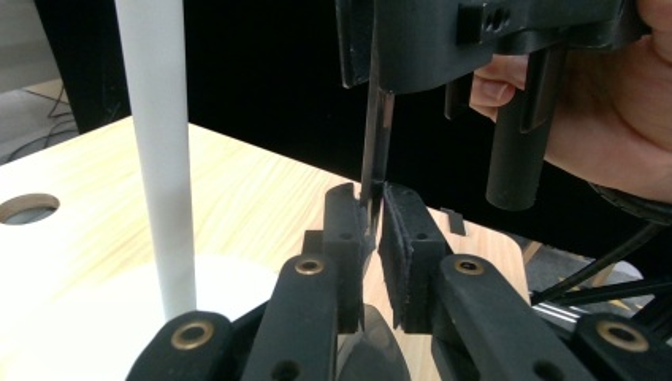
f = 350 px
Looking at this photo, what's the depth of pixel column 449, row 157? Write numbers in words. One hundred ten centimetres.
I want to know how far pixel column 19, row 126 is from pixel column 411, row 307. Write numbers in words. Two hundred nineteen centimetres.
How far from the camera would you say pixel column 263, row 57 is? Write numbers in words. One hundred four centimetres.
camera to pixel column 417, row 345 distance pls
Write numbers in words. Thirty-one centimetres.
